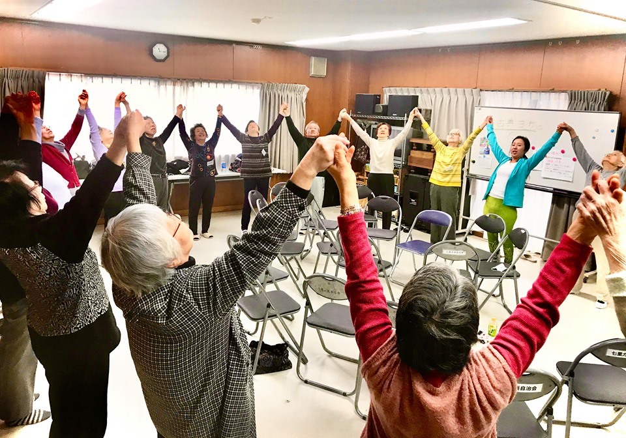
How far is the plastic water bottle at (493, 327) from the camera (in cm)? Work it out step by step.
Opposite edges: (494, 317), (491, 338)
True size ≈ 14.7 cm
Apparent size = √((494 - 491)² + (338 - 317)²) = 21 px
Focal length ≈ 470 px
Depth = focal length × true size / apparent size = 470 × 14.7 / 21 = 329.0 cm
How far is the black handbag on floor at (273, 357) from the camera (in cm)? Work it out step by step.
Opposite edges: (251, 363), (291, 363)
True size ≈ 28.7 cm
Apparent size = 291 - 251 = 40 px
Depth = focal length × true size / apparent size = 470 × 28.7 / 40 = 337.2 cm
